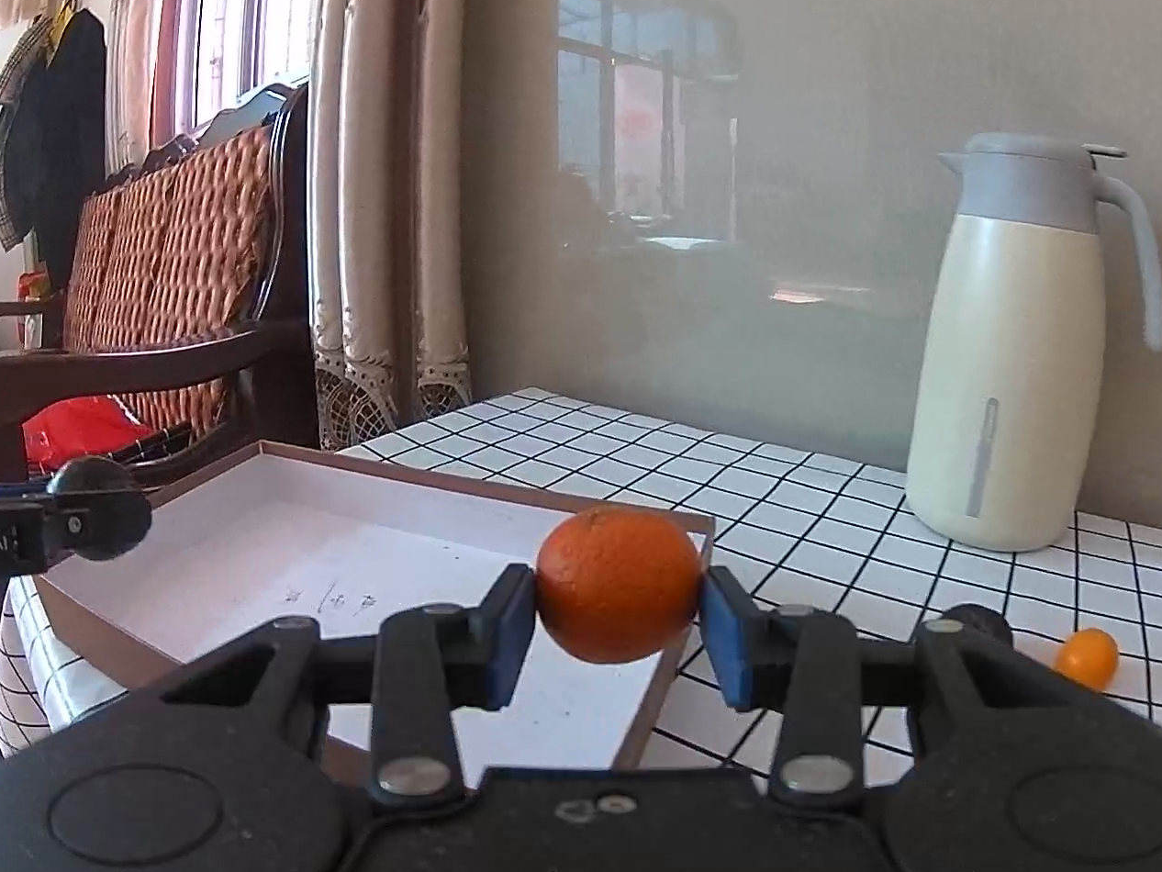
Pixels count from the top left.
If this were one lens of a stereo pair, which would show the smaller disparity between left and right images: the cream thermos jug located at (x=1014, y=340) or the orange located at (x=617, y=572)?
[A] the orange
[B] the cream thermos jug
Answer: [B] the cream thermos jug
To make the orange located at (x=617, y=572)'s bounding box enclose the cream thermos jug located at (x=1014, y=340) as well, do you extend it on the right or left side?
[A] right
[B] left
Answer: [A] right
Suppose the robot spins its wrist half a turn around the camera's viewing axis. Would the cream thermos jug located at (x=1014, y=340) then appear right or left of the orange located at (x=617, y=572)?
[A] left
[B] right
Answer: [A] left
If this scene were split into depth-ordered layers for compositing, would the layer for the cream thermos jug located at (x=1014, y=340) sit below the layer for the orange located at (x=617, y=572)?
[A] no
[B] yes
Answer: [B] yes
